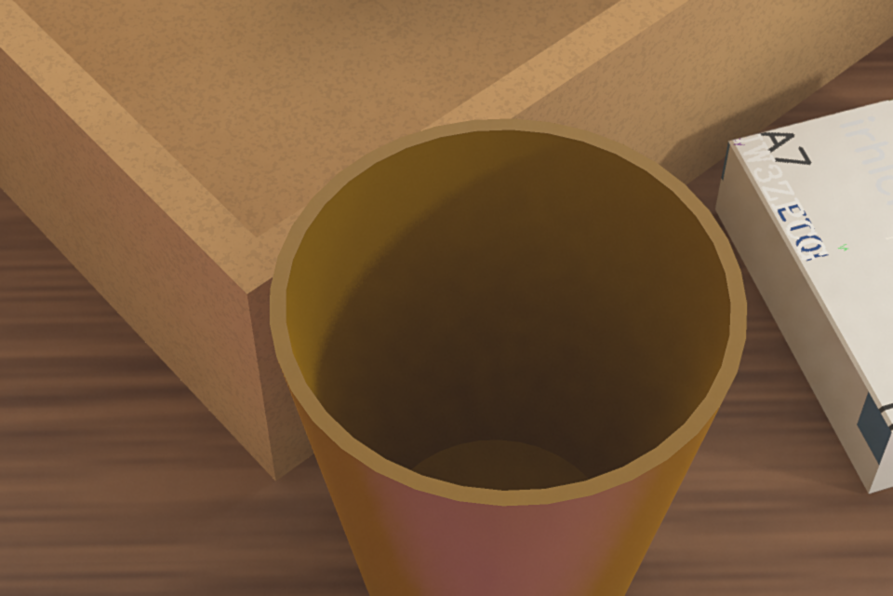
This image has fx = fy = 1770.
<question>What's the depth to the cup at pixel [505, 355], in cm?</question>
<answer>approx. 40.1 centimetres</answer>
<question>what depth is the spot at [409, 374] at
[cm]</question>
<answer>approx. 39.6 centimetres</answer>
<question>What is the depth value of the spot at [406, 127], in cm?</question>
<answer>approx. 48.3 centimetres</answer>
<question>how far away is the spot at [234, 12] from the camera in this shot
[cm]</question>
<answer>approx. 50.9 centimetres</answer>
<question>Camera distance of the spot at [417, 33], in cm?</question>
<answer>approx. 50.4 centimetres</answer>
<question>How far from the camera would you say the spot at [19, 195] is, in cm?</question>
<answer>approx. 46.2 centimetres</answer>
